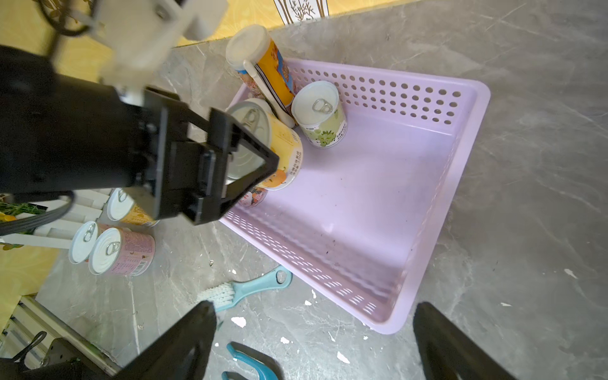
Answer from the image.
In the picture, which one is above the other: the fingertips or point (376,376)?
The fingertips.
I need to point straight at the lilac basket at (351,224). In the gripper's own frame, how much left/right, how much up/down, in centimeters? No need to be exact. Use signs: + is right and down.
(6, 9)
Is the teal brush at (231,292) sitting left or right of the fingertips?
left
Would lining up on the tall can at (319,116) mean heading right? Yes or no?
Yes.
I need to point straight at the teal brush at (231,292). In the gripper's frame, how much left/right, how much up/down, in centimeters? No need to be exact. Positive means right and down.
(-12, 19)
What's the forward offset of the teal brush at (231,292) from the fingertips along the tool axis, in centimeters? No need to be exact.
16
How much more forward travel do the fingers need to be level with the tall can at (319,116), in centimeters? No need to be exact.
26
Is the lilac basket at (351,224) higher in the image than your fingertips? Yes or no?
Yes.
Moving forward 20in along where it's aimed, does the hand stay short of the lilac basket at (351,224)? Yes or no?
No.
